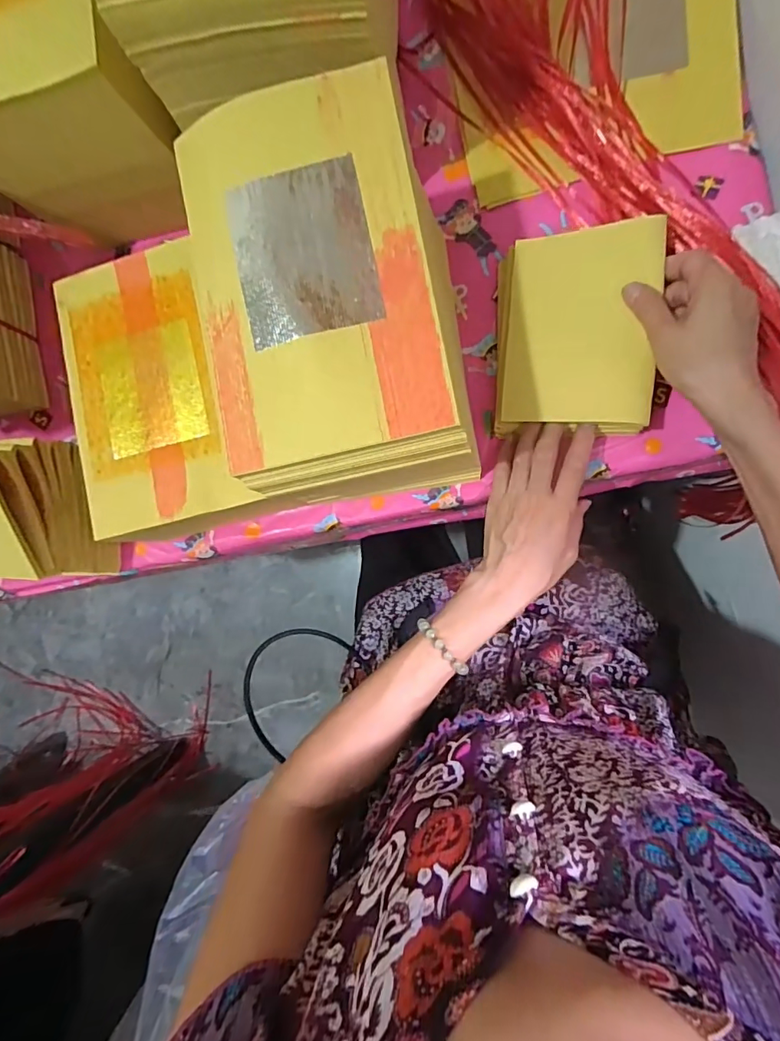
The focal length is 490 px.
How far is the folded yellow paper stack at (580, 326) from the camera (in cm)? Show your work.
Endpoints: (604, 224), (604, 433)
True size: about 17.3 cm
Size in pixels = 433 - 224 = 209 px
Distance from the camera = focal length * true size / size in pixels = 490 * 17.3 / 209 = 40.6 cm
